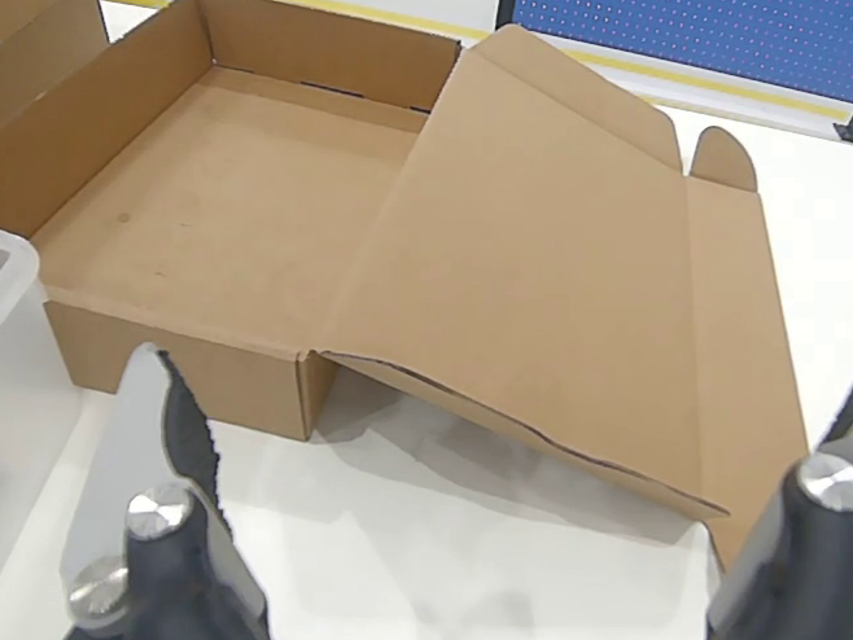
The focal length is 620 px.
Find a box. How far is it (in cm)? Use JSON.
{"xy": [240, 188], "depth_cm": 41.6}
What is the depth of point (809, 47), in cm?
230.4
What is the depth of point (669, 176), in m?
0.494
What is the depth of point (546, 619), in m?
0.266
